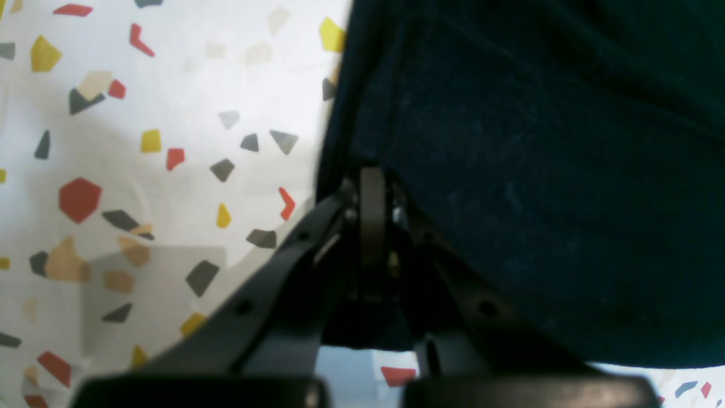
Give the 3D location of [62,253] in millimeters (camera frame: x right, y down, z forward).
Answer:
(-111, 17, 110)

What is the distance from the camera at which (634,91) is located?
14.6 cm

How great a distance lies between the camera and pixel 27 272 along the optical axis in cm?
10.9

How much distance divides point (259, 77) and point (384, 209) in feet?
0.226

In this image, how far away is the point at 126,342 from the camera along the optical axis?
0.372 feet

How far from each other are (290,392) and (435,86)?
128mm

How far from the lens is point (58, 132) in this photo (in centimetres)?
10.8

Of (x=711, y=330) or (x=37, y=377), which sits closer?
(x=37, y=377)

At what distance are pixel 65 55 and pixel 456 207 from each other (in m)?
0.156

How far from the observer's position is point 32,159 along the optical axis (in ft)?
0.351

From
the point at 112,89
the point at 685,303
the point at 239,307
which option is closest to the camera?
the point at 239,307

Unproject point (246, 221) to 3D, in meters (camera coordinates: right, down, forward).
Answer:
(-0.046, 0.005, 0.116)

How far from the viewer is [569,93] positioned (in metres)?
0.145

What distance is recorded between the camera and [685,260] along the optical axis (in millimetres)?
152

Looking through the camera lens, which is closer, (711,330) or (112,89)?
(112,89)

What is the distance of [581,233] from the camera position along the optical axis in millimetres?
146

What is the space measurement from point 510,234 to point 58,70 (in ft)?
0.609

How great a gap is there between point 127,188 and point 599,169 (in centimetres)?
20.2

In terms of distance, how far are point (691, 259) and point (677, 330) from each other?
0.122ft

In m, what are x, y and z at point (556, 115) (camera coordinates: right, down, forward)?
(0.088, -0.043, 0.143)

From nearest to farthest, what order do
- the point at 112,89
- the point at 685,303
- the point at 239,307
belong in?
1. the point at 239,307
2. the point at 112,89
3. the point at 685,303

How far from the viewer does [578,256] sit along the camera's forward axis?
0.147m
